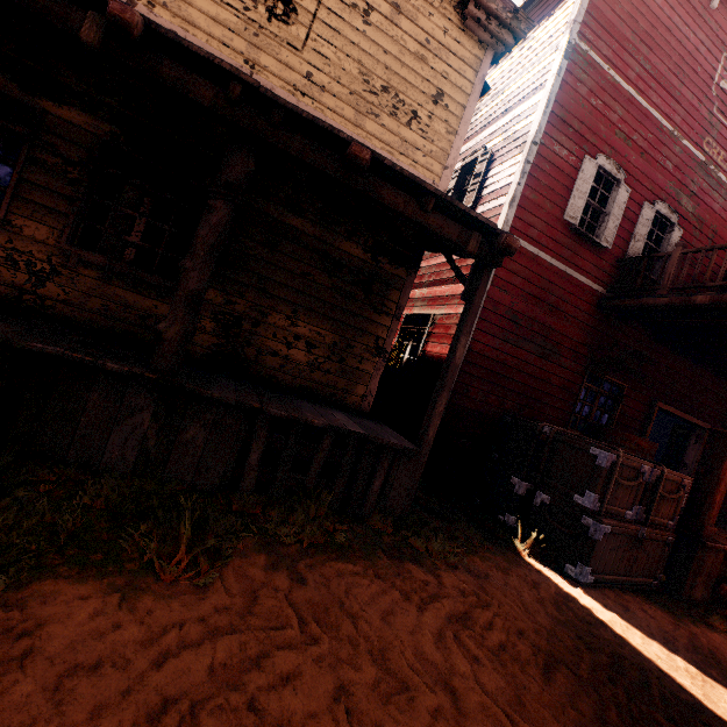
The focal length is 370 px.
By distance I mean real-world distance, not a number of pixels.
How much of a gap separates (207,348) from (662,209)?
1010 cm

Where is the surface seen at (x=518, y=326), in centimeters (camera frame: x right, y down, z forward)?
(311, -75, 748)

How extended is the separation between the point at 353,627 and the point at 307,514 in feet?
4.54

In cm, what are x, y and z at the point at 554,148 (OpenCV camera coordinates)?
(373, -421, 725)

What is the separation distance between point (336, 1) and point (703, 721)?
9063 millimetres

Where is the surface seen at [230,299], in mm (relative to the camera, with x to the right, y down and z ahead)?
(-1937, -935, 5423)

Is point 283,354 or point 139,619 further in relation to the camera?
point 283,354

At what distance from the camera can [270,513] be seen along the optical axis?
3764mm

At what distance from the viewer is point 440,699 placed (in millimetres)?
2263

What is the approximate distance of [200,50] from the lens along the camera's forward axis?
9.83 feet

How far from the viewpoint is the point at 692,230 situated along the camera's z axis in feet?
29.4

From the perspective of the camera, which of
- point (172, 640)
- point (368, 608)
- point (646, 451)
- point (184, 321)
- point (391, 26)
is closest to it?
point (172, 640)

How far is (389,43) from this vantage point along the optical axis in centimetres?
579

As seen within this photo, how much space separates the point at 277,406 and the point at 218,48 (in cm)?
492

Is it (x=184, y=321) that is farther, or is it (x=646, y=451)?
(x=646, y=451)

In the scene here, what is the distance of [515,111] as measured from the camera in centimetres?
790

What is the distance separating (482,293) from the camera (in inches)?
186

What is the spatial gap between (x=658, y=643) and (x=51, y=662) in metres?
5.35

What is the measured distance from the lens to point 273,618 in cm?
243

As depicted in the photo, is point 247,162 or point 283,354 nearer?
point 247,162

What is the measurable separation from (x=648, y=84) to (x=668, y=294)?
15.8 ft

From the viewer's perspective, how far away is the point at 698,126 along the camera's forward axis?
863cm

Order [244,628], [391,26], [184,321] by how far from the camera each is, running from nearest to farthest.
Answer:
[244,628] < [184,321] < [391,26]
